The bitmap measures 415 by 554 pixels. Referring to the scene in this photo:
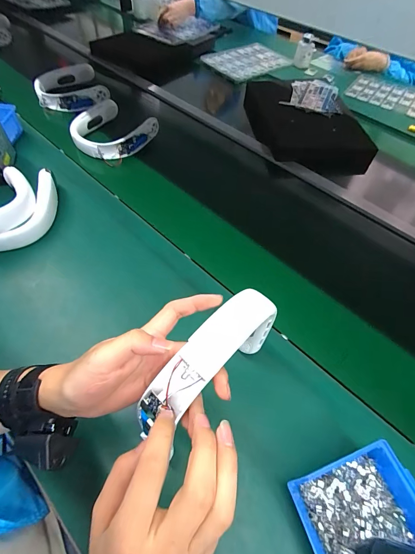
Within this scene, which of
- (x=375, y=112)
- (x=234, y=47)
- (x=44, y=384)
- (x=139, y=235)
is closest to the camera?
(x=44, y=384)

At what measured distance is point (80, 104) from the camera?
0.929 m

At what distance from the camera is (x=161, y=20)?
1.282 meters

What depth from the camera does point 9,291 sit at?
0.554 meters

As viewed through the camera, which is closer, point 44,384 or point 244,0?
point 244,0

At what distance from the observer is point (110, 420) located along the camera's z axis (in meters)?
0.437

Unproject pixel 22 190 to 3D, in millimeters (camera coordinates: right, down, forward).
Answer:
(-377, -177, 602)

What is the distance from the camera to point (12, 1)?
56.50 inches

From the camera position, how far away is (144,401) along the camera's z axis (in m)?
0.312

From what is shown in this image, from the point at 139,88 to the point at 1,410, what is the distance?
46.46 inches

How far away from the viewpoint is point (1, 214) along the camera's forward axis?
1.786 ft

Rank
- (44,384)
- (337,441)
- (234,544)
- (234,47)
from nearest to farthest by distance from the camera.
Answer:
(44,384) < (234,544) < (337,441) < (234,47)

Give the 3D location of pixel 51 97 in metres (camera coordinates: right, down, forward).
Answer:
(-0.476, -0.548, 0.899)

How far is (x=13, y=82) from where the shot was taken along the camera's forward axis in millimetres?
1134

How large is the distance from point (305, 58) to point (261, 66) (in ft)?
0.622

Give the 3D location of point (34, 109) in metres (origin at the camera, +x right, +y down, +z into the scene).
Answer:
(-0.677, -0.655, 1.152)

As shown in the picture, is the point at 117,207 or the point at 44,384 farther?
the point at 117,207

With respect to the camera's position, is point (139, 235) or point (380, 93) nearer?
point (139, 235)

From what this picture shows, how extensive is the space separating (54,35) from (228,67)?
2.617 ft

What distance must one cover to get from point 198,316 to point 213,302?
2.5 centimetres

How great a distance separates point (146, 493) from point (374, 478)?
1.101 ft

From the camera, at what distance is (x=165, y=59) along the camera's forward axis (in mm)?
1191

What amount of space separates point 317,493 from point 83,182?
74.6 cm
